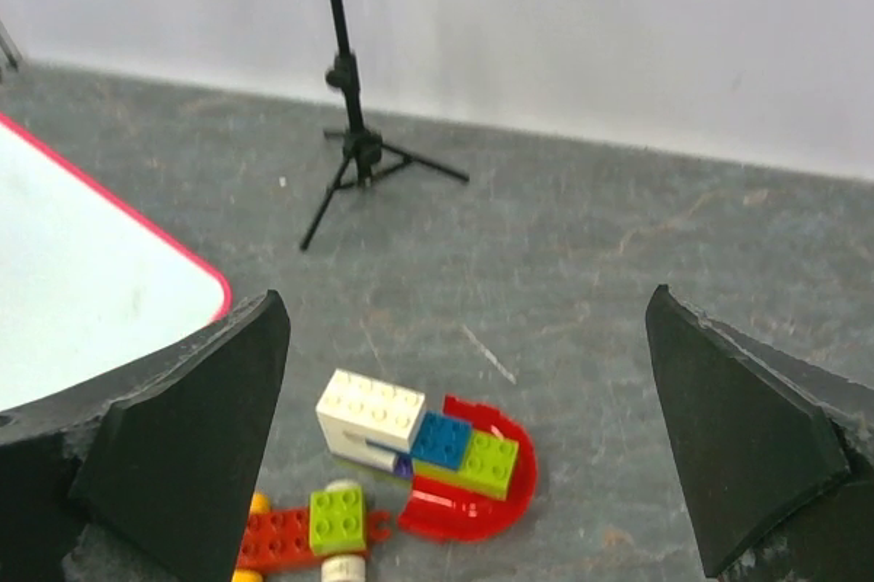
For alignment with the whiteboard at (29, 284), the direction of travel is left.
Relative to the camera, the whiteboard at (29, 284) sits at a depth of 17.4 in.
